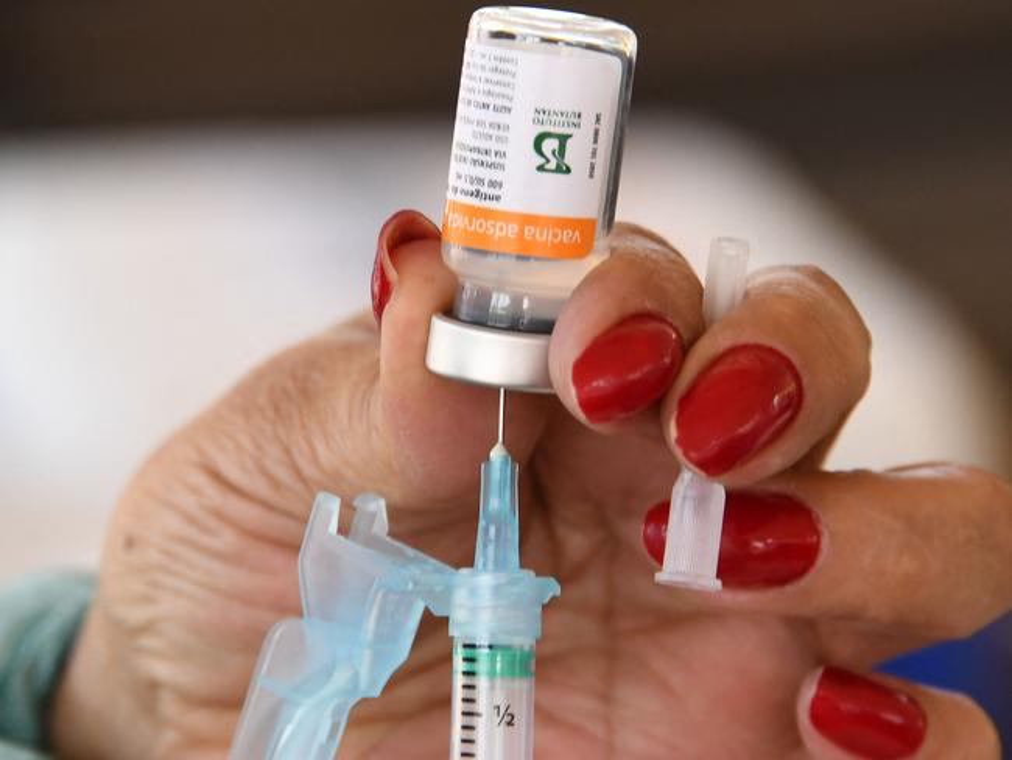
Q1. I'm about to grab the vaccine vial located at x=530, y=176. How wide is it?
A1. The vaccine vial located at x=530, y=176: about 16 mm.

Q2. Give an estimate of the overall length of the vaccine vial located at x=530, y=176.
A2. I make the vaccine vial located at x=530, y=176 about 35 mm.

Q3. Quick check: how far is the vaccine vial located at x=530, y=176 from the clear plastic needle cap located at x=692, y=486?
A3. About 35 mm.

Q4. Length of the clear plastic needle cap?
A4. I make the clear plastic needle cap about 34 mm.

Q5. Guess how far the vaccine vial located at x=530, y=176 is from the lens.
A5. The depth is 199 mm.

